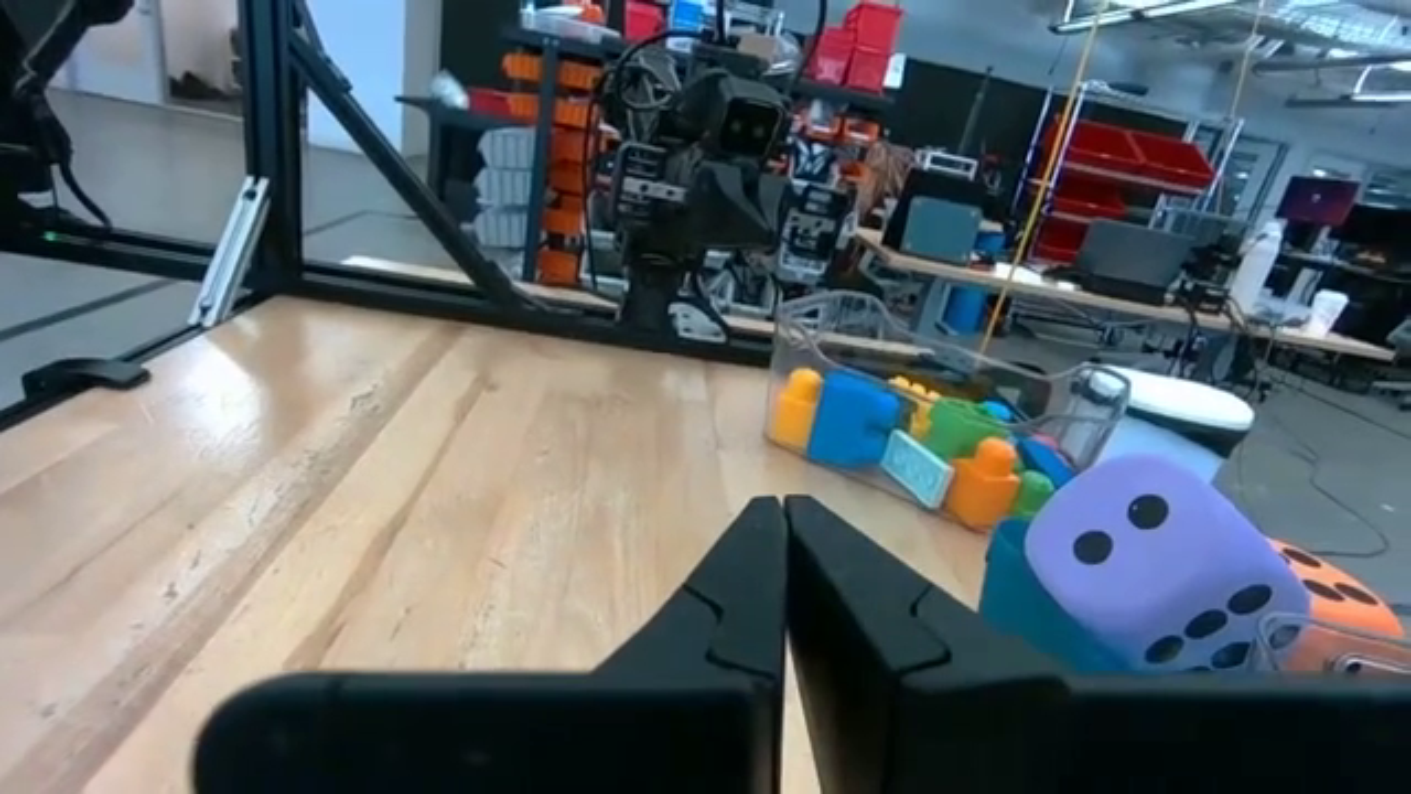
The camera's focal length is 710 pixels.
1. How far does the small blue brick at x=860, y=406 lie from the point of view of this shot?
Somewhere near 21.0 in.
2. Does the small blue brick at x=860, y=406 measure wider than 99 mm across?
no
